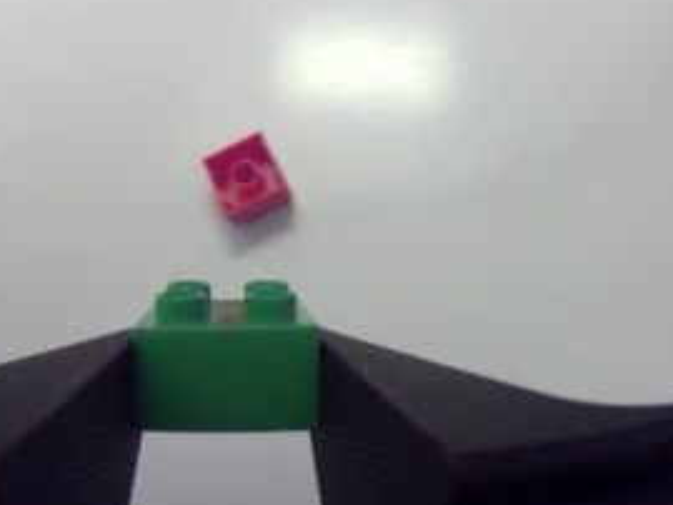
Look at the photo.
- line length the green brick at pixel 226,356 to the point at 183,406 (meters): 0.012
- the green brick at pixel 226,356 camera distance (meters): 0.095
- the point at 241,153 / the point at 163,421 distance (meters): 0.184
- lens-to-point at 108,96 distance (meters): 0.296
